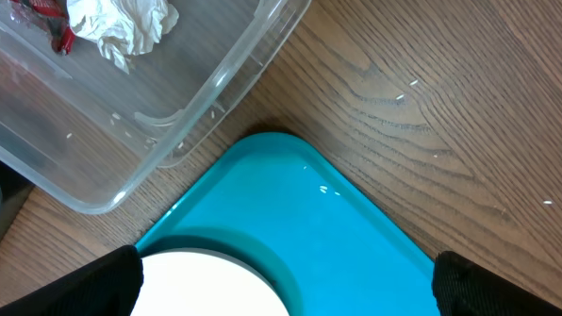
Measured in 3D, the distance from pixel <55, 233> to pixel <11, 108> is 4.6 in.
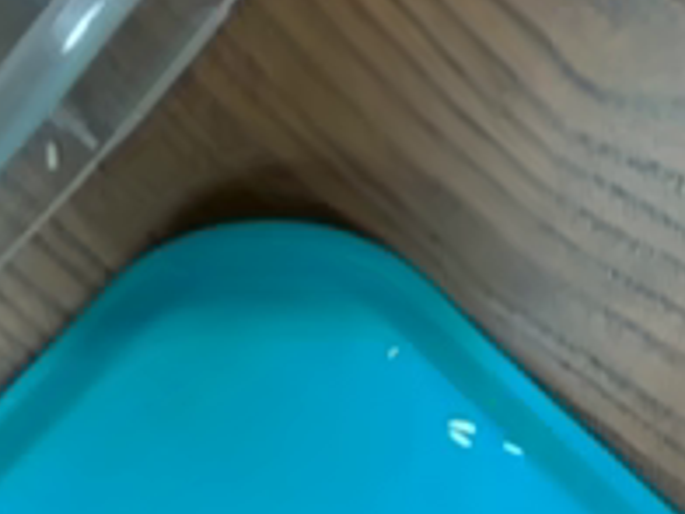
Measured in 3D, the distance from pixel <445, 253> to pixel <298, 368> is 1.7 in.
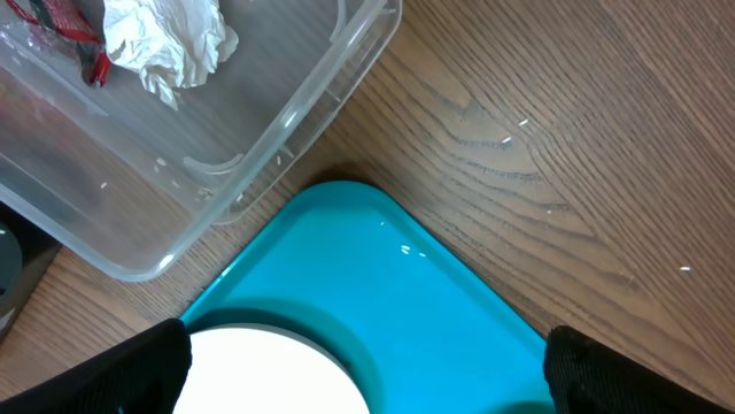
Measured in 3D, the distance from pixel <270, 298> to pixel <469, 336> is 6.0 in.
